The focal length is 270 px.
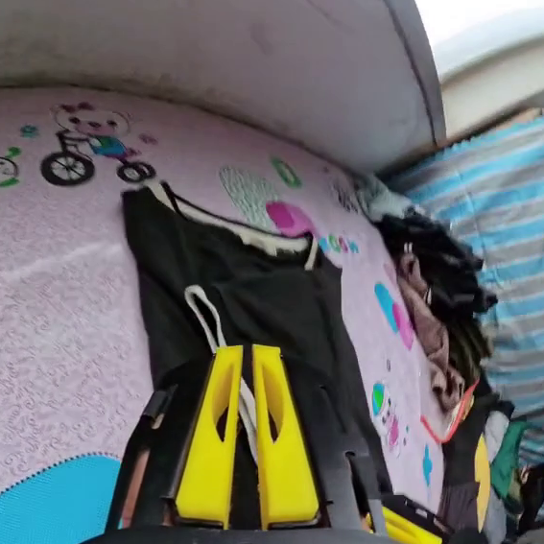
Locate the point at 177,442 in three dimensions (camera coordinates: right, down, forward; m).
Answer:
(-0.027, 0.048, 0.064)

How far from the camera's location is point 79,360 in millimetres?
166

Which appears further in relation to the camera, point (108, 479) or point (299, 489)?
point (108, 479)

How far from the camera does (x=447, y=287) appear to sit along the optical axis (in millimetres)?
766

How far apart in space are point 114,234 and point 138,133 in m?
0.210

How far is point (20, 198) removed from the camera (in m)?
0.193

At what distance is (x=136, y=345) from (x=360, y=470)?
205mm

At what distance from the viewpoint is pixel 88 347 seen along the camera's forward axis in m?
0.176

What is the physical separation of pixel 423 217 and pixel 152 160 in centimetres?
90.1

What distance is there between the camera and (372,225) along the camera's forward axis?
3.295 ft

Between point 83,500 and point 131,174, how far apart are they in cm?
34.8

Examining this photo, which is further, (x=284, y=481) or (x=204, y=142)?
(x=204, y=142)

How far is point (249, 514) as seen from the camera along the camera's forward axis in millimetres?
170

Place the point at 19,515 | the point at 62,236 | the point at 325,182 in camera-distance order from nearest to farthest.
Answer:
the point at 19,515 < the point at 62,236 < the point at 325,182

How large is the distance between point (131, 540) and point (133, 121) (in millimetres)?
490

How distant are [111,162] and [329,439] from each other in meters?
0.366

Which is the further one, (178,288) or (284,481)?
(178,288)

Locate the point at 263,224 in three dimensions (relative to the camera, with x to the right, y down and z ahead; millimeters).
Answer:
(-13, -78, 443)

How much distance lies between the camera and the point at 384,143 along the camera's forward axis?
41.54 inches

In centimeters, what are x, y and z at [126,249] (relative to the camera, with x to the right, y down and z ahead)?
(-14.3, -2.9, 24.8)

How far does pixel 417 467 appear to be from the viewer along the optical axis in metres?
0.461

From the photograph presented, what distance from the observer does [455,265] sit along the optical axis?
2.446 ft

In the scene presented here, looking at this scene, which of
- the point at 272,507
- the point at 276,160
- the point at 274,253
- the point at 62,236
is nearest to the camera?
the point at 272,507
